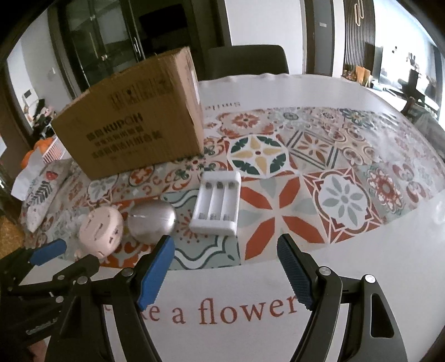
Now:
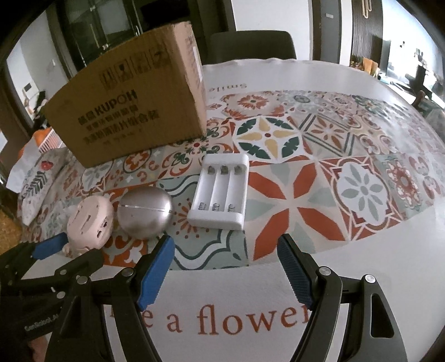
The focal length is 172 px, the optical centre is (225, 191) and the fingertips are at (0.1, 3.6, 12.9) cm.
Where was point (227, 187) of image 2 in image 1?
[222, 200]
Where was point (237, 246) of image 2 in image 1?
[231, 249]
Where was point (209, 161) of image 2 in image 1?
[206, 177]
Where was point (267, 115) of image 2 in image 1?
[258, 134]
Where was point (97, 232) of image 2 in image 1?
[110, 238]
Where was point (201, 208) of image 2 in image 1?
[200, 218]
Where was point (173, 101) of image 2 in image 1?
[175, 124]
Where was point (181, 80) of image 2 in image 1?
[182, 105]
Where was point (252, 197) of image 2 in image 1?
[244, 208]
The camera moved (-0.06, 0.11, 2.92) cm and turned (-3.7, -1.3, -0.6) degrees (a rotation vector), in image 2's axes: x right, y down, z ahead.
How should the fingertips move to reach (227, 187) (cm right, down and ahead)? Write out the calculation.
In image 1: (222, 200)
Lens distortion: small
Corrected for the turn = (222, 200) rotated by (3.7, 1.3, 0.6) degrees = (226, 189)
Shift in y = 189 - 187 = 2 px, too small to triangulate
Depth: about 15.7 cm
Right of the camera = (x - centre x) * depth / focal length = (227 - 225) * 15.7 / 172 = 0.2 cm
Down from the camera = (y - centre y) * depth / focal length = (187 - 191) * 15.7 / 172 = -0.4 cm
From the fingertips = (right, down, depth) - fingertips = (0.2, -0.4, 15.7) - (0.1, 3.6, 12.9) = (0.1, -4.0, 2.8) cm
Would closing now pinch that exact spot? no
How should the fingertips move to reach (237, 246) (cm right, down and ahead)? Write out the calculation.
In image 1: (231, 249)
Lens distortion: small
Corrected for the turn = (231, 249) rotated by (3.7, 1.3, 0.6) degrees = (234, 237)
Shift in y = 237 - 246 = -9 px, too small to triangulate
Depth: about 13.3 cm
Right of the camera: about 1.0 cm
Down from the camera: about 4.4 cm
From the fingertips = (right, down, depth) - fingertips = (1.0, 4.4, 13.3) - (0.1, 3.6, 12.9) = (0.9, 0.8, 0.4) cm
Would closing now pinch that exact spot? yes
